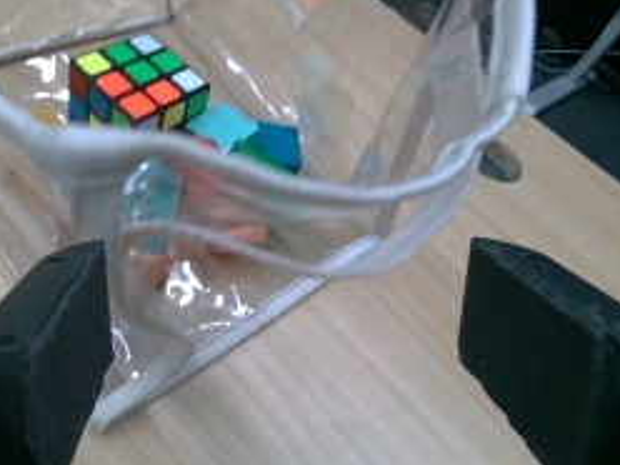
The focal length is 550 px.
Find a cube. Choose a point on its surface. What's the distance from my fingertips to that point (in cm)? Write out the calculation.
Where the fingertips would meet: pixel (282, 267), depth ≈ 11.2 cm
Cube: pixel (138, 91), depth ≈ 28.4 cm
Ahead = object depth − fingertip depth = 28.4 − 11.2 = 17.2 cm
Right of the fingertips ≈ -6.1 cm
Down from the fingertips ≈ -8.2 cm
Total distance = √(ahead² + right² + down²) = √(17.2² + (-6.1)² + (-8.2)²) = 20.0 cm
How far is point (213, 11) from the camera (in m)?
0.446
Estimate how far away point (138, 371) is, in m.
0.257
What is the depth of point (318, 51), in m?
0.447
